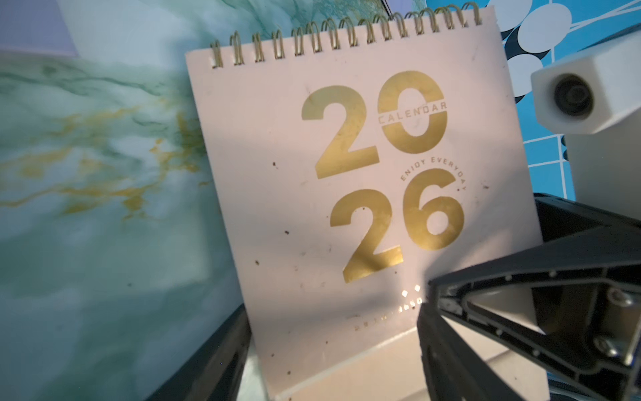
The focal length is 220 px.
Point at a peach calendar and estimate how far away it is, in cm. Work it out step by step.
Location: (312, 215)
Opposite edges: (226, 227), (525, 158)
Size in pixels = √((525 − 226)² + (227 − 158)²) = 307 px
True size ≈ 14.6 cm
Distance = focal length × true size / size in pixels = 220 × 14.6 / 307 = 10.5 cm
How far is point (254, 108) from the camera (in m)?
0.090
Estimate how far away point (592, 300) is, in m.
0.092
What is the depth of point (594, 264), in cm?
8.7
